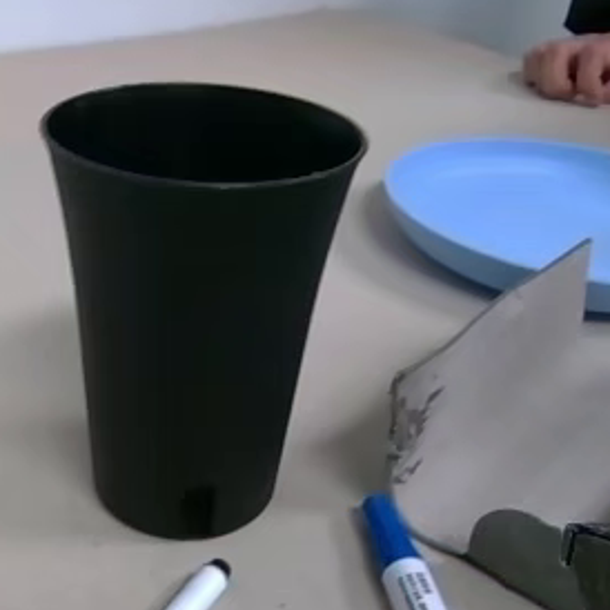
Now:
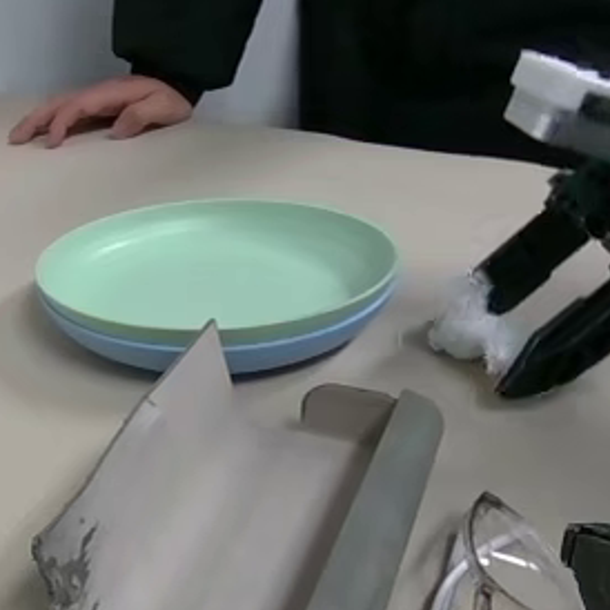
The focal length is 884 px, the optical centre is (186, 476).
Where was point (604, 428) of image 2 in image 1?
out of view
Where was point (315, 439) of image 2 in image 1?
out of view
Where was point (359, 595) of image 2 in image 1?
out of view
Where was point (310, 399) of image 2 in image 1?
out of view
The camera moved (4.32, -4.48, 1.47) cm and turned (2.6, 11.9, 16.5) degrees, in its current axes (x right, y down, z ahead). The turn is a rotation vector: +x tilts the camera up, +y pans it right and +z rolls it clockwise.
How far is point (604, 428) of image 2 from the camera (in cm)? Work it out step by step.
Same point in image 1: out of view, so can't triangulate
Estimated depth: about 36.7 cm
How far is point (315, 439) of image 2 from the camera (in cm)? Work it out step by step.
Same point in image 1: out of view, so can't triangulate
Estimated depth: about 36.8 cm
